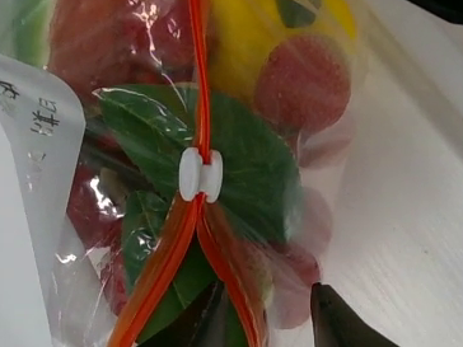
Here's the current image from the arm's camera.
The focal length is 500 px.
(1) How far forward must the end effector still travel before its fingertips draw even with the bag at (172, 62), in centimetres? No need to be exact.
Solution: Around 5 cm to go.
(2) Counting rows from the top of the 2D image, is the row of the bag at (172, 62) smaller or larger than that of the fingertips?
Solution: The row number is smaller for the bag at (172, 62).
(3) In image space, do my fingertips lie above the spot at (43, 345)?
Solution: Yes.
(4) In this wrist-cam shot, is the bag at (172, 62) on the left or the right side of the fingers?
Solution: I'd say left.
